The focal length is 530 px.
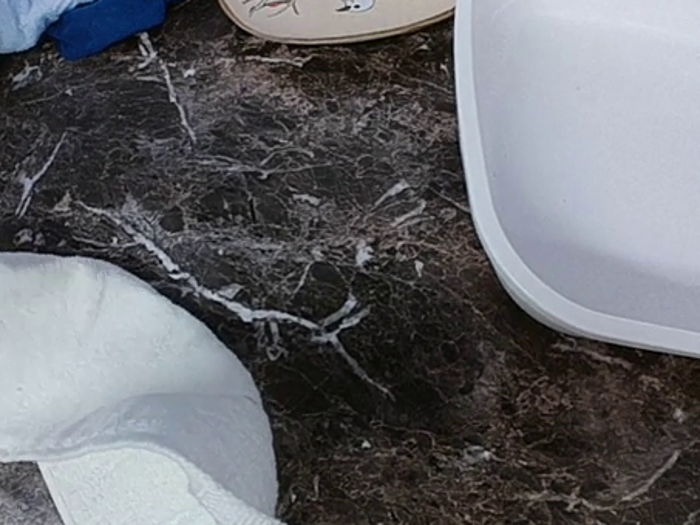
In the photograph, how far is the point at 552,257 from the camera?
27.8 cm

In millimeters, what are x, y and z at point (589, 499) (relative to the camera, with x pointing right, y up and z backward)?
(125, -117, -233)

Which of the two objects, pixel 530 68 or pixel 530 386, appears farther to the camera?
pixel 530 68

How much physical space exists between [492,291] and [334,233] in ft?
0.299

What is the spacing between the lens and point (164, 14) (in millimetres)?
358

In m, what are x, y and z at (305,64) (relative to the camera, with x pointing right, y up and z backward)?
(-0.028, 0.133, -0.338)

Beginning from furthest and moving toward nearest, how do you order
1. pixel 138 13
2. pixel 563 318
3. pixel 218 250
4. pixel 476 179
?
pixel 138 13 > pixel 218 250 > pixel 476 179 > pixel 563 318

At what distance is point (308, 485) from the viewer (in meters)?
0.244

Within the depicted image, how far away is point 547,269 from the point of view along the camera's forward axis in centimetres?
27.6

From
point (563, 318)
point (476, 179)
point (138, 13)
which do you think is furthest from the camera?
point (138, 13)

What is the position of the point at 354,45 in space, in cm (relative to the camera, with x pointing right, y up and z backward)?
(0.6, 14.8, -34.2)

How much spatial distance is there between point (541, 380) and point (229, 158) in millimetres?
220

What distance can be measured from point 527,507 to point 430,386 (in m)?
0.080

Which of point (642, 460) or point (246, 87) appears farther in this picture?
point (246, 87)

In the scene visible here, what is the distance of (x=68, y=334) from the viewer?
0.825 ft

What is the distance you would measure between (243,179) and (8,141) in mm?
202

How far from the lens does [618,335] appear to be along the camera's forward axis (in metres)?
0.184

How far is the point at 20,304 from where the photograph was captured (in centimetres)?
25.1

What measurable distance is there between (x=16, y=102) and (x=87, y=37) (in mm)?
81

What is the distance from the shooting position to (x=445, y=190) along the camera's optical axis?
0.976 ft

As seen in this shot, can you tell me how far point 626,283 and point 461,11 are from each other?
169mm

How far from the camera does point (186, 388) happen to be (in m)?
0.246

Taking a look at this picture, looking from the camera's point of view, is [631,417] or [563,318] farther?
[631,417]
